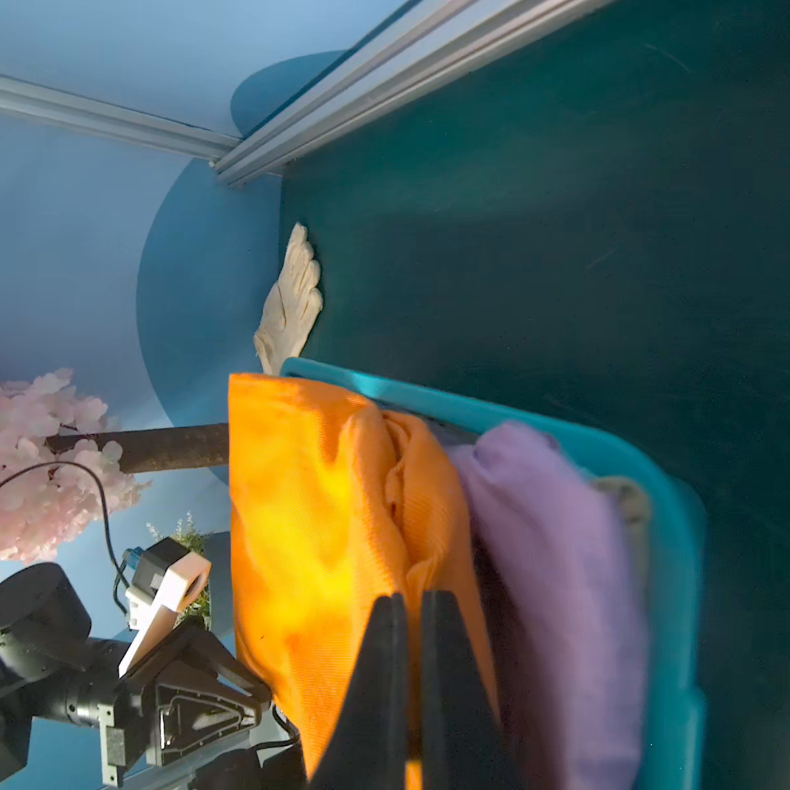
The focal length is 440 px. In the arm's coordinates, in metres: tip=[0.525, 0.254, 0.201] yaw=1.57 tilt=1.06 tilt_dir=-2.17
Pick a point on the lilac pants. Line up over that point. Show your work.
Lilac pants: at (551, 546)
Spot straight below the gripper: (553, 581)
Offset right in the picture ≈ -0.001 m
Offset up in the picture ≈ 0.008 m
Picture right, in the arm's axes = (cos(yaw), sin(yaw)) = (cos(1.57), sin(1.57)) = (0.001, 1.000)
Picture up, in the arm's axes = (-sin(yaw), cos(yaw)) = (-1.000, 0.001)
Move = offset right × picture right + offset up × picture up = -0.001 × (0.001, 1.000) + 0.008 × (-1.000, 0.001) = (-0.008, -0.001) m
Goal = tip + move = (0.525, 0.254) + (-0.008, -0.001) = (0.517, 0.253) m
Length of the move = √((-0.008)² + (-0.001)²) = 0.008 m
Lined up already (within 0.02 m)? 0.008 < 0.02, so yes
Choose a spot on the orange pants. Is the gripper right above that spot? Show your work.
Orange pants: at (309, 532)
Spot straight below the gripper: (553, 581)
Offset right in the picture ≈ -0.183 m
Offset up in the picture ≈ -0.029 m (measured in the arm's xy plane; from this camera angle, the point appears above the landing spot)
Picture right, in the arm's axes = (cos(yaw), sin(yaw)) = (cos(1.57), sin(1.57)) = (0.001, 1.000)
Picture up, in the arm's axes = (-sin(yaw), cos(yaw)) = (-1.000, 0.001)
Move = offset right × picture right + offset up × picture up = -0.183 × (0.001, 1.000) + (-0.029) × (-1.000, 0.001) = (0.029, -0.183) m
Goal = tip + move = (0.525, 0.254) + (0.029, -0.183) = (0.554, 0.071) m
Length of the move = √(0.029² + (-0.183)²) = 0.185 m
Lined up (within 0.02 m)? 0.185 ≥ 0.02, so no
